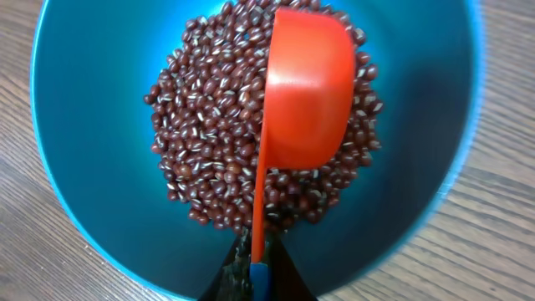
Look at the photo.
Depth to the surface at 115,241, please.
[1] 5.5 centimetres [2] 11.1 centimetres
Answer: [2] 11.1 centimetres
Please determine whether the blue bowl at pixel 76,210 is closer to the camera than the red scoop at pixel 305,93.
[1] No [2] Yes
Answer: [1] No
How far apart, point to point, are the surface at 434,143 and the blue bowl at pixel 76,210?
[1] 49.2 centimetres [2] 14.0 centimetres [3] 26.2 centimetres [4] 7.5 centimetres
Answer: [2] 14.0 centimetres
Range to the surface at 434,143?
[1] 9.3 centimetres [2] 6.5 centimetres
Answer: [1] 9.3 centimetres
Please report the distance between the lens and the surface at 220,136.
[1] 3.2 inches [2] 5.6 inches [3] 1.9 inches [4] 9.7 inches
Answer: [2] 5.6 inches
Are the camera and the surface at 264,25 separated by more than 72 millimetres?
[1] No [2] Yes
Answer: [2] Yes
